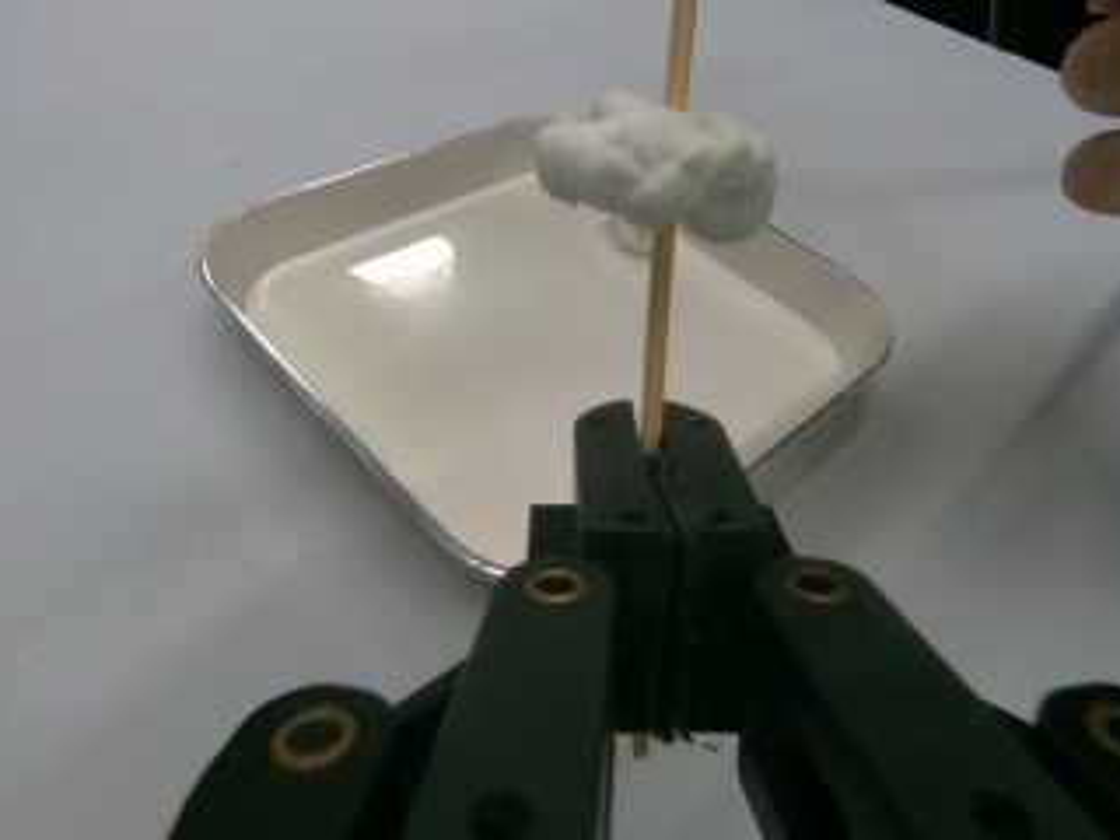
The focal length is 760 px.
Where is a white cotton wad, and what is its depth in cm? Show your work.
Pixel: (649, 162)
Endpoints: (642, 224), (669, 108)
Size in the image = √((669 - 642)² + (224 - 108)²) = 119 px
Real size ≈ 1.5 cm
Depth = focal length · real size / size in the image = 760 · 1.5 / 119 = 9.6 cm
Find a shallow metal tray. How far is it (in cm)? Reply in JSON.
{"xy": [435, 295], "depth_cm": 22.1}
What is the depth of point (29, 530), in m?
0.157
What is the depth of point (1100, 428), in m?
0.221
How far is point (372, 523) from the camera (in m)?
0.169
